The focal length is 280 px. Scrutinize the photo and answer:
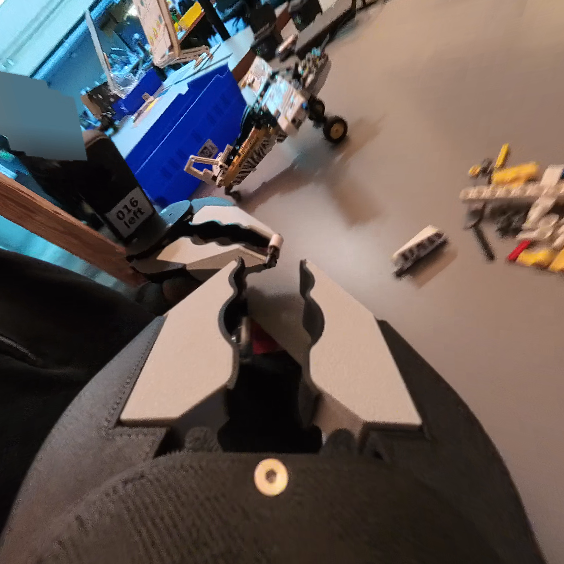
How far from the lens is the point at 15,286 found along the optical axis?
24.5 cm

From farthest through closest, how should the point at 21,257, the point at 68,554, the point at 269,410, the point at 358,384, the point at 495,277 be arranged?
the point at 21,257 → the point at 269,410 → the point at 495,277 → the point at 358,384 → the point at 68,554

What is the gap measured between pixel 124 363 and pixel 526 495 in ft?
0.623

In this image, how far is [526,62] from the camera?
0.882 feet

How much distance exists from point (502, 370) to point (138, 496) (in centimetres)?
19.4

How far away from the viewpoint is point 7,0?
158.51 inches

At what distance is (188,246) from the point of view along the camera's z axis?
206 mm

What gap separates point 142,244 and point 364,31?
0.556 meters

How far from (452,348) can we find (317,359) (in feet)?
0.483

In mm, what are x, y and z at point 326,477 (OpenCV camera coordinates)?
(8, 35, 50)

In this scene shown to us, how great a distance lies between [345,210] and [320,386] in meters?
0.260

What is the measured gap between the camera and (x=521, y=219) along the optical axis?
0.639ft

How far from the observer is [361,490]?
4.8 centimetres

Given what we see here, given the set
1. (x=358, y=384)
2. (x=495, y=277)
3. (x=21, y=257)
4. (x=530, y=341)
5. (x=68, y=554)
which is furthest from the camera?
(x=21, y=257)

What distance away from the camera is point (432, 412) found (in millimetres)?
66

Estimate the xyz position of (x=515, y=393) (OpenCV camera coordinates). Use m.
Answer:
(0.128, 0.062, 0.157)

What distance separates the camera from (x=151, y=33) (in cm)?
115.1

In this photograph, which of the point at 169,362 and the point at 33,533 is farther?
the point at 169,362

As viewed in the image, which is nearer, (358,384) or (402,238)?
(358,384)

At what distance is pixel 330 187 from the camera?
1.102 ft

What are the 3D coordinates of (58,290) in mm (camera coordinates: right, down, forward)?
(-221, 8, 265)

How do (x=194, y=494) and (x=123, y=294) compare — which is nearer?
(x=194, y=494)

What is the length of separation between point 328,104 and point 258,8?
483mm
